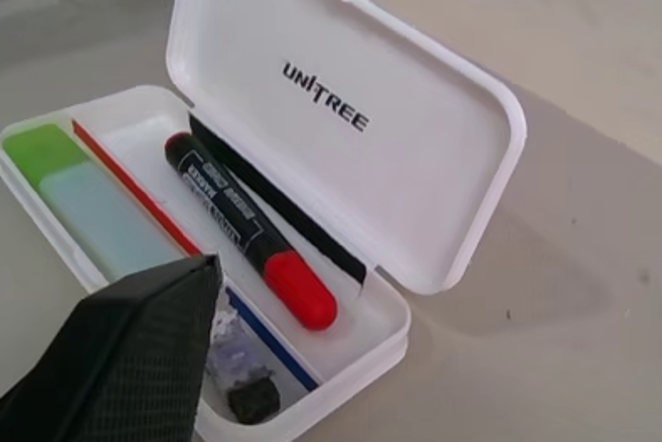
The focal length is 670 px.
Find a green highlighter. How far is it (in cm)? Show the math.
Position in the image: (115, 234)
Opposite edges: (64, 224), (112, 180)
Span in the image = sqrt((112 - 64)^2 + (224 - 180)^2) = 65 px
True span: about 2.7 cm
Depth = focal length * true span / span in the image = 670 * 2.7 / 65 = 27.8 cm
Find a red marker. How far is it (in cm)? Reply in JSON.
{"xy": [291, 278], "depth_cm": 24.8}
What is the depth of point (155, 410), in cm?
7.5
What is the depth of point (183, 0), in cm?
30.4
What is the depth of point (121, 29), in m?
0.400
